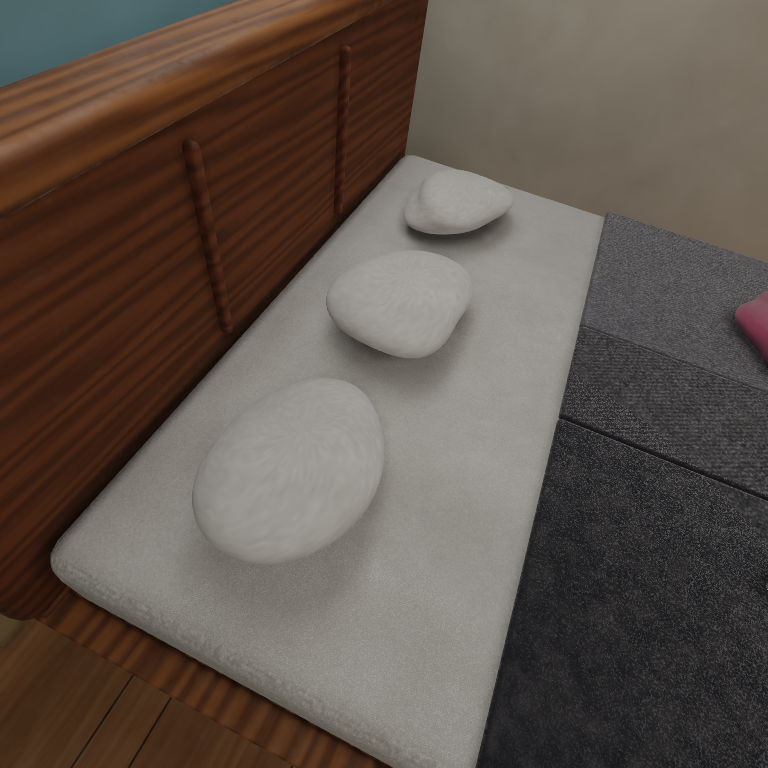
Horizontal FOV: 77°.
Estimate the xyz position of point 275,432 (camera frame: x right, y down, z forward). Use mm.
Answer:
(-236, 106, 1048)

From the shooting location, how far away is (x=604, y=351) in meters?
1.516

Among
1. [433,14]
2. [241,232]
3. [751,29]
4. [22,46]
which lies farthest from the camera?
[433,14]

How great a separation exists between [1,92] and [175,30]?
39.5 centimetres

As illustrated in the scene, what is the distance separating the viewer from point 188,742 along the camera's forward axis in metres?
1.308

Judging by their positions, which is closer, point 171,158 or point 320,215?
point 171,158

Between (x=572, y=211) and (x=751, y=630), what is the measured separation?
1632 millimetres

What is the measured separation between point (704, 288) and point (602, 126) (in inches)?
49.13

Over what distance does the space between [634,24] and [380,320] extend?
2.090m

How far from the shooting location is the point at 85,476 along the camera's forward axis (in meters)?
1.063

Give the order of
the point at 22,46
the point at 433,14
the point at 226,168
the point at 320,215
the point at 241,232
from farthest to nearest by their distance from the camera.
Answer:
the point at 433,14
the point at 320,215
the point at 241,232
the point at 226,168
the point at 22,46

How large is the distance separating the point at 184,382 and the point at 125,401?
20.8 centimetres

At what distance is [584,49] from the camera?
2342 millimetres

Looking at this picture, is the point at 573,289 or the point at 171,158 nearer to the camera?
the point at 171,158

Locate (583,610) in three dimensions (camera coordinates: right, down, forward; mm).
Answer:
(424, 481, 1022)

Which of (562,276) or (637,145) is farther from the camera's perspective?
(637,145)

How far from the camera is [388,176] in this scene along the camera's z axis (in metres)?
2.074

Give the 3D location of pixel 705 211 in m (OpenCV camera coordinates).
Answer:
(1.756, -0.942, 2.627)

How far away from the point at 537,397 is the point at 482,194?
82.3cm

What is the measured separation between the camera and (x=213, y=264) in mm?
1169

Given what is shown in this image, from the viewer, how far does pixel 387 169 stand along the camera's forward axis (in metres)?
2.167

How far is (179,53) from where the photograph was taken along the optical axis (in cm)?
91.0

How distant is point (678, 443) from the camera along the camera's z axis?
1324 mm
